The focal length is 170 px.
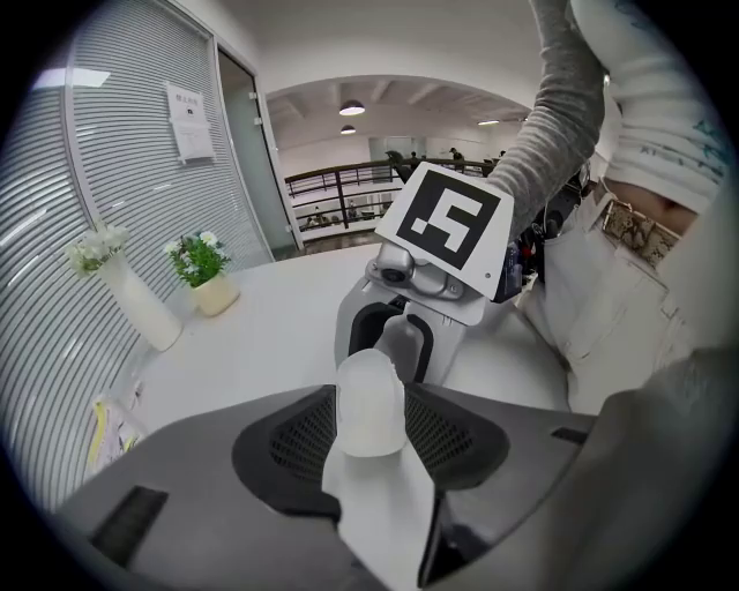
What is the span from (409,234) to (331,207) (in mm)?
3048

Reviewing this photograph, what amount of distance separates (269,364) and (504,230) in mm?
309

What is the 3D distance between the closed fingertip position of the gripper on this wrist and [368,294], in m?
0.07

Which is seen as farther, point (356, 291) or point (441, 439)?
point (356, 291)

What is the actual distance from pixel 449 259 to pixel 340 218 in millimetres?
3040

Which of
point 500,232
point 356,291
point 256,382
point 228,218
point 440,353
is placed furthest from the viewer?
point 228,218

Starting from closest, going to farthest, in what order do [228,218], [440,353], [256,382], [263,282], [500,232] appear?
[500,232]
[440,353]
[256,382]
[263,282]
[228,218]

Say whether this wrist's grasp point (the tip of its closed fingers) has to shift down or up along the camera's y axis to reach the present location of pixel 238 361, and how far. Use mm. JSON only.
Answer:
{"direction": "down", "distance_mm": 55}

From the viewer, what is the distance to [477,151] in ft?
8.12

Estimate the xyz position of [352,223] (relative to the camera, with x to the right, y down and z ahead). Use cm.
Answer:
(-29.9, -125.8, 281.6)

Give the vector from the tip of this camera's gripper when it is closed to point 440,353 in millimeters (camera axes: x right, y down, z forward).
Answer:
(46, -9, 14)

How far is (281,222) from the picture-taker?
212.3 cm

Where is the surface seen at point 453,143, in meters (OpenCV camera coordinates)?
(1.692, -3.129, 2.636)

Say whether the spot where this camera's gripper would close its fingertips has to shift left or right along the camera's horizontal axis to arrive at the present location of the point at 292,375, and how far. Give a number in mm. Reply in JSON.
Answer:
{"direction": "left", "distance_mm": 115}

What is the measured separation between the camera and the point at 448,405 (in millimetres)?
70

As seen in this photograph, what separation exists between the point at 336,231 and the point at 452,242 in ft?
9.30

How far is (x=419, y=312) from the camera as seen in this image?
5.29 inches

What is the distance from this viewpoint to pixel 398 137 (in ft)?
10.48

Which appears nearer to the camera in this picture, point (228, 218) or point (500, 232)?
point (500, 232)

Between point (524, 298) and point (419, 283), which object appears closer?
point (419, 283)

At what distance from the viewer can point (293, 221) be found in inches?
86.35

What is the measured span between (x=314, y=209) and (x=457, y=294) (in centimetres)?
312.1

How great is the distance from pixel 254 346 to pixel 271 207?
7.845ft

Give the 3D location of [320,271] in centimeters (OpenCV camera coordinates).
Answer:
(-11.9, -6.0, 40.2)

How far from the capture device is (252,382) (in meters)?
0.21

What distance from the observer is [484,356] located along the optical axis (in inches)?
7.84

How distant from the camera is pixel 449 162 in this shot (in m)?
2.08
